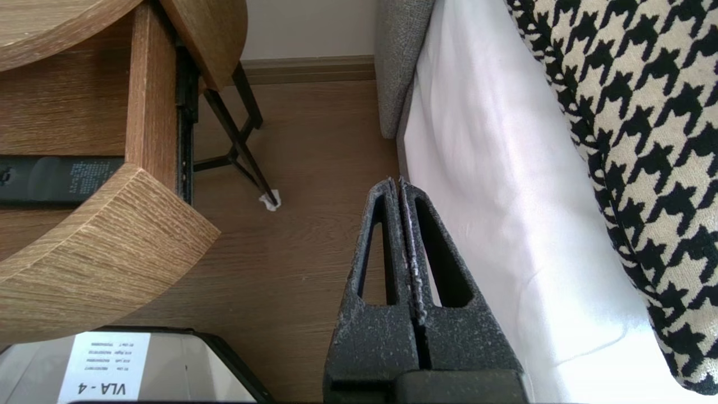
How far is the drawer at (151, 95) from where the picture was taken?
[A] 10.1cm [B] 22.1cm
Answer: [B] 22.1cm
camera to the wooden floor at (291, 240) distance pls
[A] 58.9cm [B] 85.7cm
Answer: [B] 85.7cm
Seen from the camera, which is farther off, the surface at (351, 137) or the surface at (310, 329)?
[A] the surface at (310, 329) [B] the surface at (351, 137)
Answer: [B] the surface at (351, 137)
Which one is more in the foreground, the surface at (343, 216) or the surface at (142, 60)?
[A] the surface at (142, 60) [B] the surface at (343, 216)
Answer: [A] the surface at (142, 60)
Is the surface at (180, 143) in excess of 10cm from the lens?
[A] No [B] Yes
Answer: [B] Yes
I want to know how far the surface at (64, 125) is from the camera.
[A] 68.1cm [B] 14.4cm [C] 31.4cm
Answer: [C] 31.4cm
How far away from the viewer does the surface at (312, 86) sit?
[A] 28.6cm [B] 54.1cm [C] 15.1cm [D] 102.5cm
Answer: [D] 102.5cm
